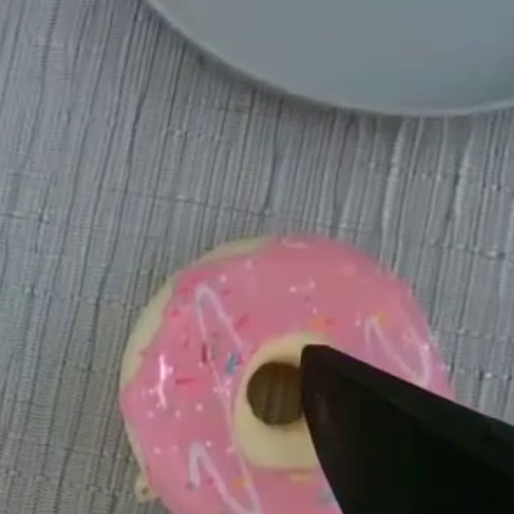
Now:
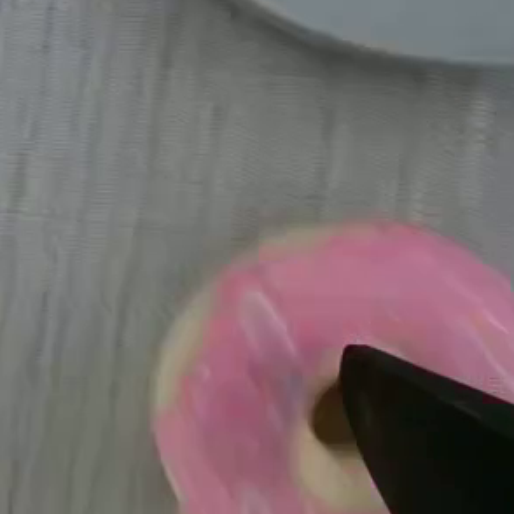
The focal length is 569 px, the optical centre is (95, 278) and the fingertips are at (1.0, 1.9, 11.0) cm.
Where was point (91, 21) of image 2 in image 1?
[80, 59]
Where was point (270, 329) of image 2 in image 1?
[218, 321]
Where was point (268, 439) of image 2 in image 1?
[213, 410]
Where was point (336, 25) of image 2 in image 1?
[282, 78]
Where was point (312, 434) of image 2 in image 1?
[246, 404]
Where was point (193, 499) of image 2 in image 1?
[150, 457]
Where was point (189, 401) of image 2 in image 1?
[149, 377]
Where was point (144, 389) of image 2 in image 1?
[114, 370]
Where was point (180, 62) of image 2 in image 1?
[155, 97]
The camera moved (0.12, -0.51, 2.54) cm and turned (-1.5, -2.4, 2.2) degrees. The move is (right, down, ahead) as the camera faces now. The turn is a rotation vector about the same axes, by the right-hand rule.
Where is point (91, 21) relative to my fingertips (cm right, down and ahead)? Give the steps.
Match in image 1: (80, 59)
Lens distortion: small
Without the rotation = (80, 59) rotated by (1.5, 2.4, -2.2) degrees = (95, 42)
Disparity in y = 42 - 21 = 21 px
Pixels from centre = 42 - 278 = -236 px
Depth = (focal length * move down - pixels from centre * move ahead) / disparity = (569 * (-0.51) - (-236) * 2.54) / 21 = (-290.19 - (-599.44)) / 21 = 309.25 / 21 = 14.7 cm
Right of the camera = (x - centre x) * depth / focal length = (91 - 95) * 14.7 / 569 = -0.1 cm
Down from the camera = (y - centre y) * depth / focal length = (21 - 278) * 14.7 / 569 = -6.6 cm
Offset = (right, down, depth) - fingertips = (-0.1, -6.6, 14.7) - (1.0, 1.9, 11.0) = (-1.1, -8.5, 3.7) cm
Between the fingers? no
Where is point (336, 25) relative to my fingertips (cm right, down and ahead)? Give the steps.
Match in image 1: (282, 78)
Lens distortion: small
Without the rotation = (282, 78) rotated by (1.5, 2.4, -2.2) degrees = (302, 50)
Disparity in x = 302 - 336 = -34 px
Pixels from centre = 302 - 95 = 207 px
Depth = (focal length * move right - pixels from centre * move ahead) / disparity = (569 * 0.12 - 207 * 2.54) / (-34) = (68.28 - 525.78) / (-34) = -457.5 / (-34) = 13.5 cm
Right of the camera = (x - centre x) * depth / focal length = (336 - 95) * 13.5 / 569 = 5.7 cm
Down from the camera = (y - centre y) * depth / focal length = (25 - 278) * 13.5 / 569 = -6.0 cm
Offset = (right, down, depth) - fingertips = (5.7, -6.0, 13.5) - (1.0, 1.9, 11.0) = (4.7, -7.9, 2.5) cm
Between the fingers? no
